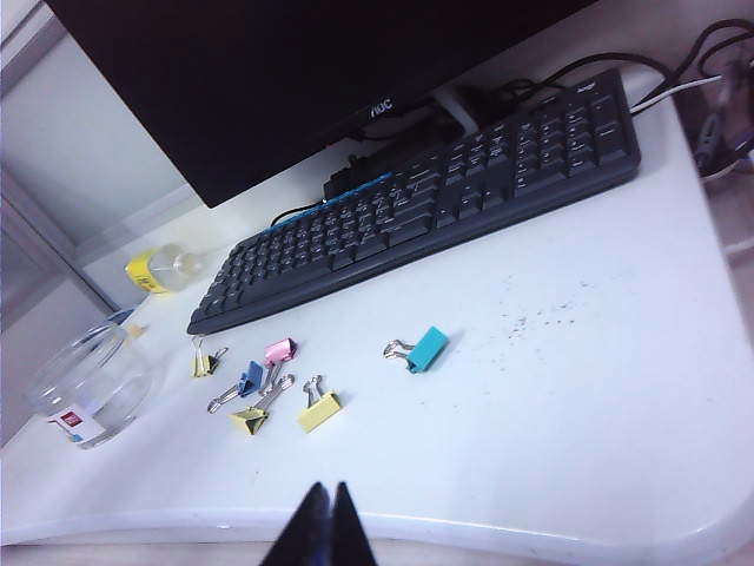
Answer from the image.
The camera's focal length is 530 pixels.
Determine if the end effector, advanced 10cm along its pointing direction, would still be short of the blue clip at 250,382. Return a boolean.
true
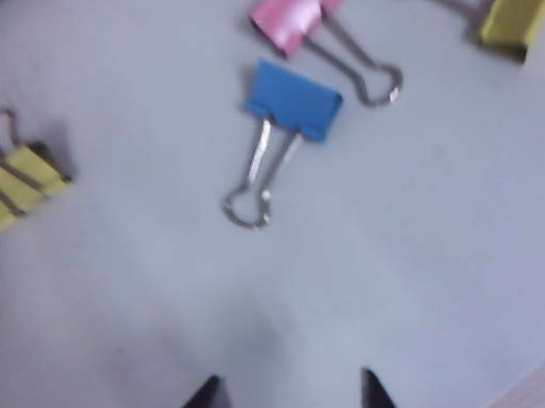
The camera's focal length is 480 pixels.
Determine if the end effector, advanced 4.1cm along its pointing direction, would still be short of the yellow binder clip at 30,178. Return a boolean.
true
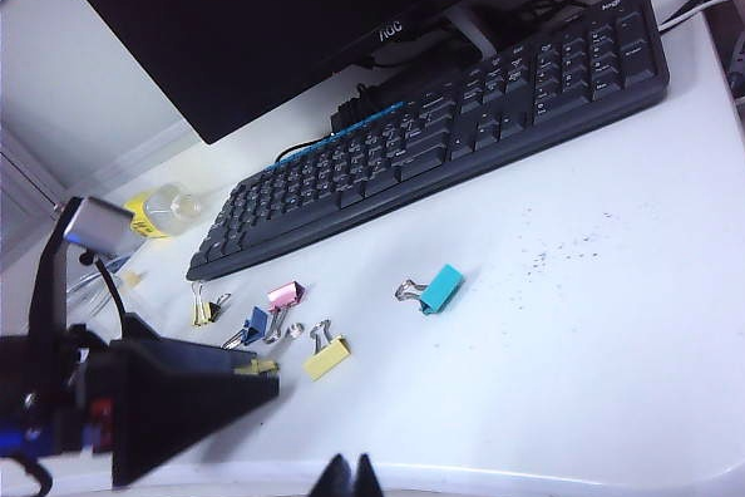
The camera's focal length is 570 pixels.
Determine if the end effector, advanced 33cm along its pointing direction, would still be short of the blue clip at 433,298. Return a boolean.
false
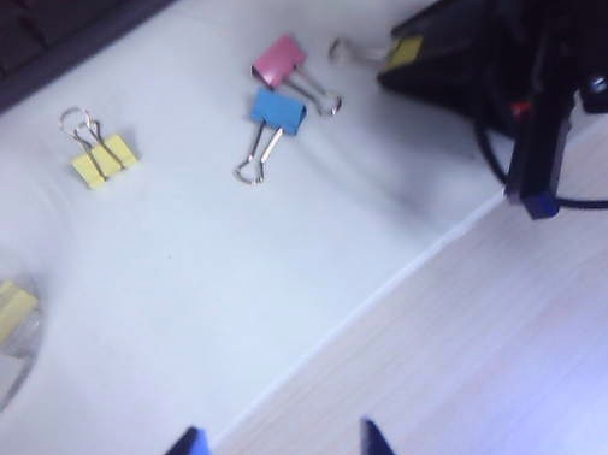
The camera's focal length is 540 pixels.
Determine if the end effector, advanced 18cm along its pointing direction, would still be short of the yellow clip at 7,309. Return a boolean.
false
